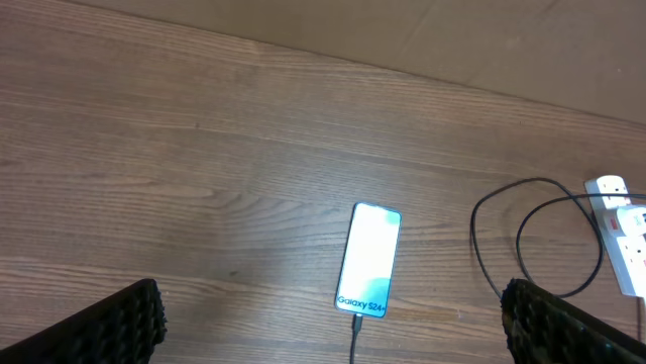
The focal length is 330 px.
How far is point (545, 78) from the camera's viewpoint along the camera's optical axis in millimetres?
558

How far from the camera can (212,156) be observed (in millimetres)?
481

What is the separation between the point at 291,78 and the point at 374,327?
1.321 ft

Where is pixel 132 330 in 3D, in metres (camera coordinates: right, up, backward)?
(-0.045, -0.035, -0.076)

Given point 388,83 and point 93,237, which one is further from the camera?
point 388,83

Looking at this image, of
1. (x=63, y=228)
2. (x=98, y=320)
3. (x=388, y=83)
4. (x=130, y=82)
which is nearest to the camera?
(x=98, y=320)

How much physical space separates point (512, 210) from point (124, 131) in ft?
2.053

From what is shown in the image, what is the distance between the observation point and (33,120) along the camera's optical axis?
444 millimetres

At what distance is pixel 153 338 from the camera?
8.5 centimetres

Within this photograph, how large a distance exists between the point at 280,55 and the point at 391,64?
188 mm

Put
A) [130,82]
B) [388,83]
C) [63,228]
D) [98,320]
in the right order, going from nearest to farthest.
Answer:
[98,320] < [63,228] < [130,82] < [388,83]

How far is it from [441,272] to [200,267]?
35.9 cm

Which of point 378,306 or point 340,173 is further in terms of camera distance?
point 340,173

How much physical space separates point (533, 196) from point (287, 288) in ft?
1.487

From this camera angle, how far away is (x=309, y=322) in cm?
45.8

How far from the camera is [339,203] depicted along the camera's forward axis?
503mm

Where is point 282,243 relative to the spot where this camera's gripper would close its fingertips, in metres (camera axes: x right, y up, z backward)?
(-0.060, -0.053, -0.378)

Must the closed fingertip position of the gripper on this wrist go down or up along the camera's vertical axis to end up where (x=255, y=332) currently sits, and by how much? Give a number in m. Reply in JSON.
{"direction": "down", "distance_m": 0.168}

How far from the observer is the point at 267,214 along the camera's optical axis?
478mm

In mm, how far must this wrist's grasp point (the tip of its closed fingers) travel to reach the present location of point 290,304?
390

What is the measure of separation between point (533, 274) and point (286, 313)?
411 millimetres

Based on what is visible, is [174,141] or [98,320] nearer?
[98,320]

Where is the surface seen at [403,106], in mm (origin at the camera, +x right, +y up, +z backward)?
(135, 130, -562)

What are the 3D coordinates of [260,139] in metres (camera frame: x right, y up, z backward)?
(-0.096, 0.066, -0.501)

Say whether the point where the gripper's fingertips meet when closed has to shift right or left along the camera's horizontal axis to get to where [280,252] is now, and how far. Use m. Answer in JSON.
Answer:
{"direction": "left", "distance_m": 0.062}

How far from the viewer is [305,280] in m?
0.469

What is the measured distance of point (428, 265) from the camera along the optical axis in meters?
0.509
